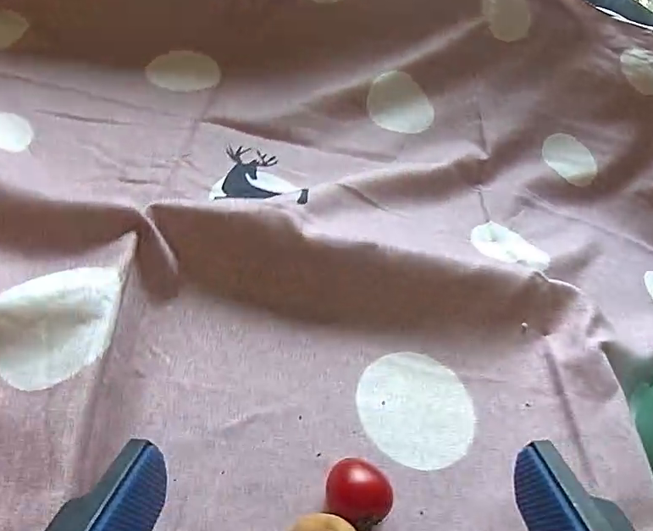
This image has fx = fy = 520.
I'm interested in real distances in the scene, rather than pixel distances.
how far is it the point at (x=141, y=5) to the point at (x=557, y=3)
Round it.
Answer:
0.47 m
How far away from the viewer does the point at (x=557, y=3) sit? Round it.
Answer:
0.53 m
Estimate the true distance between the point at (x=137, y=104) and the point at (x=563, y=354). Round it.
Answer:
0.36 m
Work out how far the point at (x=563, y=354) is from the camera's viewpoint. Round it.
Answer:
0.29 m
What's nearer the camera in this picture, the point at (x=137, y=104) or the point at (x=246, y=488)?
Answer:
the point at (x=246, y=488)
Which has the larger distance to the camera, the point at (x=141, y=5) or the point at (x=586, y=450)?
Answer:
the point at (x=141, y=5)
